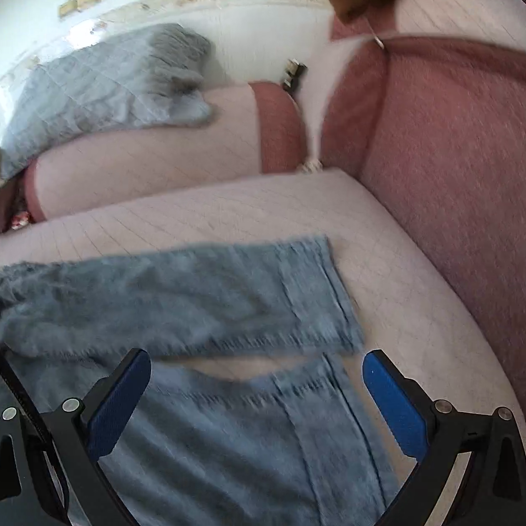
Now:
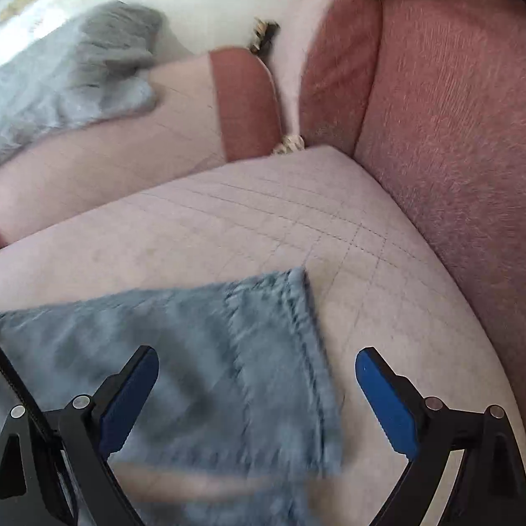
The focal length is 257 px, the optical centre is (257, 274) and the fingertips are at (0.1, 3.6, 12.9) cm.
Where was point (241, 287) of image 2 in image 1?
[288, 245]
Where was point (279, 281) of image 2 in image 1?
[313, 243]
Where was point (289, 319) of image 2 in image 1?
[319, 265]
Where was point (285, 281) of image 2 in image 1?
[317, 244]
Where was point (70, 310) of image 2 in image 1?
[145, 257]
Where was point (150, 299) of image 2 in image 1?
[220, 250]
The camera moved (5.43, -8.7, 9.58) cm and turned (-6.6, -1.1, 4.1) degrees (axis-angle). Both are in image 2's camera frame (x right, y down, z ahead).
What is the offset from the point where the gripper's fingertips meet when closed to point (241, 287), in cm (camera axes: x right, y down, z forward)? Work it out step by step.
Same point in image 1: (288, 245)
Lens distortion: small
Without the rotation = (288, 245) rotated by (6.6, 1.1, -4.1) degrees = (290, 212)
Shift in y = 212 − 287 = -75 px
Pixels from centre = 212 − 274 = -62 px
Depth = (focal length × move down − pixels from centre × move ahead) ÷ shift = (257 × (-8.7) − (-62) × 9.58) ÷ (-75) = (-2235.9 − (-593.96)) ÷ (-75) = -1641.94 ÷ (-75) = 21.9 cm
Right of the camera = (x − centre x) × depth ÷ focal length = (241 − 257) × 21.9 ÷ 257 = -1.4 cm
Down from the camera = (y − centre y) × depth ÷ focal length = (287 − 274) × 21.9 ÷ 257 = 1.1 cm
From the fingertips = (right, down, depth) − fingertips = (-1.4, 1.1, 21.9) − (0.1, 3.6, 12.9) = (-1.5, -2.5, 9.0) cm
Is that point where the fingertips would close? no
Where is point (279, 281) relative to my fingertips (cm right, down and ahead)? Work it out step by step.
Same point in image 1: (313, 243)
Lens distortion: small
Without the rotation = (313, 243) rotated by (6.6, 1.1, -4.1) degrees = (316, 208)
Shift in y = 208 − 281 = -73 px
Pixels from centre = 208 − 274 = -66 px
Depth = (focal length × move down − pixels from centre × move ahead) ÷ shift = (257 × (-8.7) − (-66) × 9.58) ÷ (-73) = (-2235.9 − (-632.28)) ÷ (-73) = -1603.62 ÷ (-73) = 22.0 cm
Right of the camera = (x − centre x) × depth ÷ focal length = (279 − 257) × 22.0 ÷ 257 = 1.9 cm
Down from the camera = (y − centre y) × depth ÷ focal length = (281 − 274) × 22.0 ÷ 257 = 0.6 cm
From the fingertips = (right, down, depth) − fingertips = (1.9, 0.6, 22.0) − (0.1, 3.6, 12.9) = (1.8, -3.0, 9.1) cm
Is that point where the fingertips would close? no
